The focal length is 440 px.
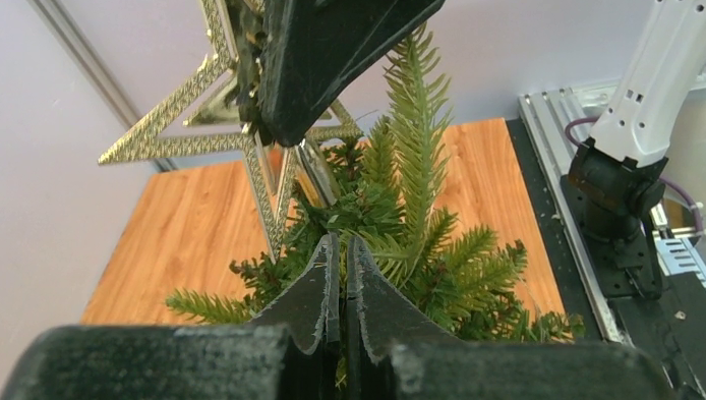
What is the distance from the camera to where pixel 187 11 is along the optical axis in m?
0.706

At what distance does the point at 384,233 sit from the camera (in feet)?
0.504

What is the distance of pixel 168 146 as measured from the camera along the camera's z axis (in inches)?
3.53

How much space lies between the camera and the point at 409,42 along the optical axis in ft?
0.475

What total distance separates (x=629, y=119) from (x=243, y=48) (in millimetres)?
454

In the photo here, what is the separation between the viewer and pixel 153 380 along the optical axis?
3.2cm

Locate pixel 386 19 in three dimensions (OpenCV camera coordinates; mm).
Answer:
(11, -58, 140)

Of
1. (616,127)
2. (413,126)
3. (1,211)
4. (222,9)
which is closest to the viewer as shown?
(222,9)

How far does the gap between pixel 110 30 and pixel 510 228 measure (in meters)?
0.720

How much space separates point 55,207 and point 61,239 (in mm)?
51

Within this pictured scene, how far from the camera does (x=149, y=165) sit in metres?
0.905

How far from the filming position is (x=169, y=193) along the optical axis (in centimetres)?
84.9

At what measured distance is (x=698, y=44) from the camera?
0.381 m

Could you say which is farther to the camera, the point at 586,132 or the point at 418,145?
the point at 586,132

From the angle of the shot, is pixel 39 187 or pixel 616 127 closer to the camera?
pixel 616 127

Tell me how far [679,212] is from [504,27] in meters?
0.372

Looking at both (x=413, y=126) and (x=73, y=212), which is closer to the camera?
(x=413, y=126)

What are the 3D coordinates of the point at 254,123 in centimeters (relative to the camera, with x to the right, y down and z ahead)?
(-2.5, -2.0, 11.3)

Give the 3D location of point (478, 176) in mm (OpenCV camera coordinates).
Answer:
(198, -37, 695)

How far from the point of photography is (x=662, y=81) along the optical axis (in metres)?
0.408

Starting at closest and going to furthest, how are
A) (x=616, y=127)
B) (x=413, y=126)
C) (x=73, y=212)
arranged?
1. (x=413, y=126)
2. (x=616, y=127)
3. (x=73, y=212)

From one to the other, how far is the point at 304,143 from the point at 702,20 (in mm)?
412
